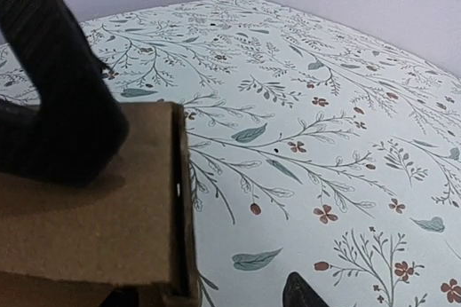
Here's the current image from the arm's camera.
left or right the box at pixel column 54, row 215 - left
